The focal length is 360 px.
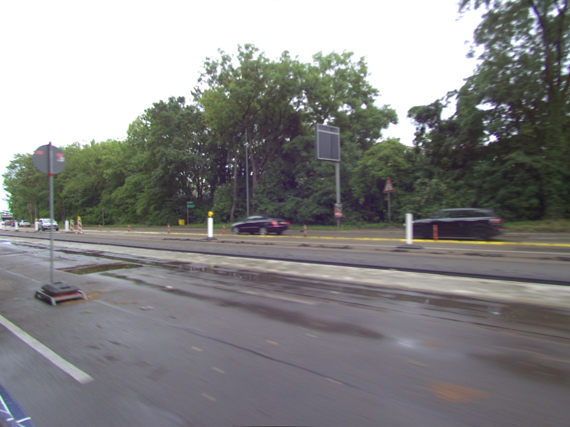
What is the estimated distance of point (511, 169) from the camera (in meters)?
24.3

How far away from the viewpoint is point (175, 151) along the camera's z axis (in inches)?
1483

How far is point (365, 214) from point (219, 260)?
17.3m

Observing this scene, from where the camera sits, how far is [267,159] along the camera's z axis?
128 ft

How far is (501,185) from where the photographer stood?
21426 millimetres

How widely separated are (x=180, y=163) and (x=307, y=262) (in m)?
31.4

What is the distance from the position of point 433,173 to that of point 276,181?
1396cm

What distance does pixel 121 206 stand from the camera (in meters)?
54.5

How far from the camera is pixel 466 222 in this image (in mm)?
15805

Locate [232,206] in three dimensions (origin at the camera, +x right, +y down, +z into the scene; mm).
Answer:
(-5408, -645, 36405)

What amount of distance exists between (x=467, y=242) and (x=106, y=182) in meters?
60.1

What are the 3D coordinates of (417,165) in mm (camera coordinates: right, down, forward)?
(9489, -3321, 25745)

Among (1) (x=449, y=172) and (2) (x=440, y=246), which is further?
(1) (x=449, y=172)

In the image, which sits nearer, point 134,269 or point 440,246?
point 134,269

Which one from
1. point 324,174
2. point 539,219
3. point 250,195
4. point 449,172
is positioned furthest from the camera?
point 250,195

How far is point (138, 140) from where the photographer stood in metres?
53.2

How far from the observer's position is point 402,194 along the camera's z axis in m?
25.1

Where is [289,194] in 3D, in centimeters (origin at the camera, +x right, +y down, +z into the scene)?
(36, -171, 3306)

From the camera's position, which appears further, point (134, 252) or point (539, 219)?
point (539, 219)

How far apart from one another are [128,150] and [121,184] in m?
6.35

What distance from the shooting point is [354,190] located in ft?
90.0

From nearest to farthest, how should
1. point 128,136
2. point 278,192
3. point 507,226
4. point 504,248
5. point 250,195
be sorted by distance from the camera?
point 504,248 < point 507,226 < point 278,192 < point 250,195 < point 128,136

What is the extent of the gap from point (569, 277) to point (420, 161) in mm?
20406
